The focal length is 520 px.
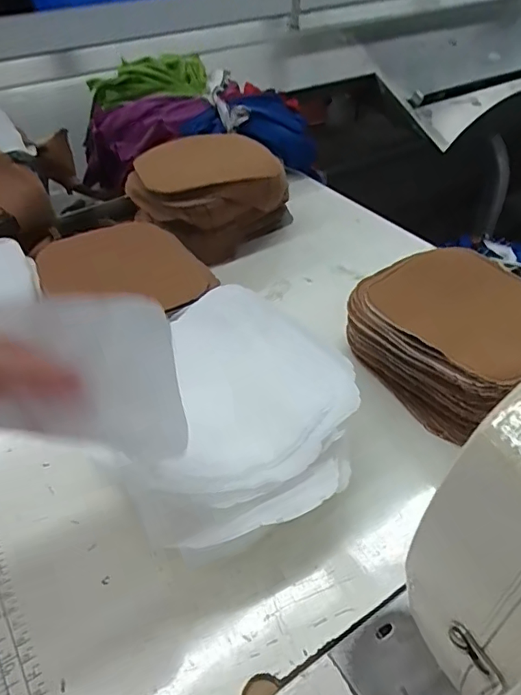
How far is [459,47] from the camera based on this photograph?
1191 millimetres

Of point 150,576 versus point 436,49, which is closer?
point 150,576

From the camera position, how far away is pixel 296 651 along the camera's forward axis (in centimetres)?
27.7

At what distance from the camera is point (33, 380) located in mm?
194

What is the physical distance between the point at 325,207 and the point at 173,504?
1.525ft

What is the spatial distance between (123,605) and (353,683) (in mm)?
131

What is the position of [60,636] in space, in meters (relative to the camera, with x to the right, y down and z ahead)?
(-0.109, 0.157, 0.285)

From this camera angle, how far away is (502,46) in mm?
1232

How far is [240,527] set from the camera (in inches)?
11.02

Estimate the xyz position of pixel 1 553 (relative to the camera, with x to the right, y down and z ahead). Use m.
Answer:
(-0.159, 0.126, 0.321)

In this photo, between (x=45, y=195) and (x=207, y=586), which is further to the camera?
(x=45, y=195)

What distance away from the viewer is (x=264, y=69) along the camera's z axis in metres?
1.090

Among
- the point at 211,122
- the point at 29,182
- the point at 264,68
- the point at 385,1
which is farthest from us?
the point at 385,1

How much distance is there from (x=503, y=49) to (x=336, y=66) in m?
0.452

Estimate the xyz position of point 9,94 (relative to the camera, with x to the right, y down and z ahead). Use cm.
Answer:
(-40.7, -40.9, 84.7)

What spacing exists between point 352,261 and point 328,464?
1.053 feet

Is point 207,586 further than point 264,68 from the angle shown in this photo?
No

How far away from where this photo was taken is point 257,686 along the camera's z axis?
26.6 cm

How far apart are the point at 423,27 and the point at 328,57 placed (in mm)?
323

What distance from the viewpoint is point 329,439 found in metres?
0.311

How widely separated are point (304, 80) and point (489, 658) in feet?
3.861

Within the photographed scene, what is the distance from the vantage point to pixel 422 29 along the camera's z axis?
1.234 metres

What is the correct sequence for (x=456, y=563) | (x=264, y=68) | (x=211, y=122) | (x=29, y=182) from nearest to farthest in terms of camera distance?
1. (x=456, y=563)
2. (x=29, y=182)
3. (x=211, y=122)
4. (x=264, y=68)
